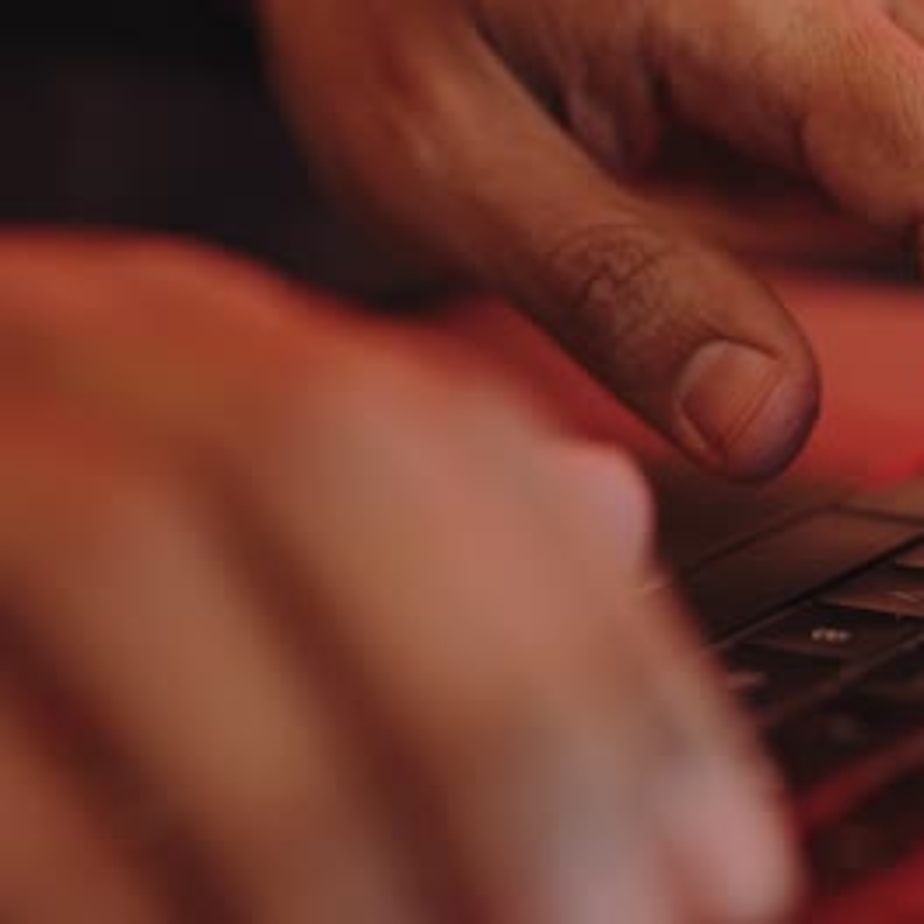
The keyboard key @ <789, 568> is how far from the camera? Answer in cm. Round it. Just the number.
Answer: 43
